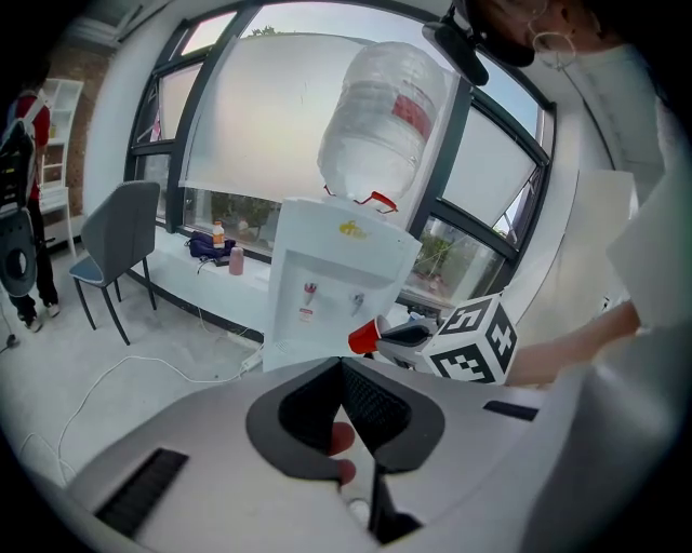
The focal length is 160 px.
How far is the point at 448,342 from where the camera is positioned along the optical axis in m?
0.13

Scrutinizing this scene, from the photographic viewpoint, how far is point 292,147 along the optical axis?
0.76 metres

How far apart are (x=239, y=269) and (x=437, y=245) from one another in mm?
1244

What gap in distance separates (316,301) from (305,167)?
0.81m

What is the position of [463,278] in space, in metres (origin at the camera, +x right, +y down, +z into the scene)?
(0.967, 0.006, 1.168)

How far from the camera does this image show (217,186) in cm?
83.7

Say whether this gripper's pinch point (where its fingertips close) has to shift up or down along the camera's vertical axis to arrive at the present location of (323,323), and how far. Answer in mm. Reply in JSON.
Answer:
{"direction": "down", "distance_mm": 71}

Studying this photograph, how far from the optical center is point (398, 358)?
21.4 cm

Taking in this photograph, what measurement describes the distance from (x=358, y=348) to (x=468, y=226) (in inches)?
40.53

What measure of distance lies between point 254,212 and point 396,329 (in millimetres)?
1103

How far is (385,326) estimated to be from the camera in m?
0.31

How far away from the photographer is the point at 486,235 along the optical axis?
87.1 cm

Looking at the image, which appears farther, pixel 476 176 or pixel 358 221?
pixel 476 176

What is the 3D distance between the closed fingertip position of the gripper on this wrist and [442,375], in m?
0.11

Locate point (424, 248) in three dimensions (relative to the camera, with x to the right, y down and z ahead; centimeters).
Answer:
(54.5, -19.6, 105.1)

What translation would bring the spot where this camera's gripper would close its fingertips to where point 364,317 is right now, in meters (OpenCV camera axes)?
(0.043, 0.050, 0.304)

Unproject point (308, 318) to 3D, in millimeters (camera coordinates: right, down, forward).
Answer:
(-96, 108, 420)

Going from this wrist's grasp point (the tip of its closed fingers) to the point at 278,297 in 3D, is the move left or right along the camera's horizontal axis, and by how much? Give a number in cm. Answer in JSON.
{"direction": "left", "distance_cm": 16.1}

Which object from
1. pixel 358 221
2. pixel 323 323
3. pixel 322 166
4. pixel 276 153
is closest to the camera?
pixel 358 221

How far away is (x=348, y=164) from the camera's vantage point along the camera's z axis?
0.967 feet

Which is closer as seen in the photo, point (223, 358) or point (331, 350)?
point (331, 350)

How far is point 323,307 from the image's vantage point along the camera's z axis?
0.41 m

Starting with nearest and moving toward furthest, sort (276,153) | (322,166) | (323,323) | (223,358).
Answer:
1. (322,166)
2. (323,323)
3. (223,358)
4. (276,153)

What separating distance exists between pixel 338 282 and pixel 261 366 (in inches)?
28.45

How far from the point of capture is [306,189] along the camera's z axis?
2.849 ft

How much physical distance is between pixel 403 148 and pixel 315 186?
701 millimetres
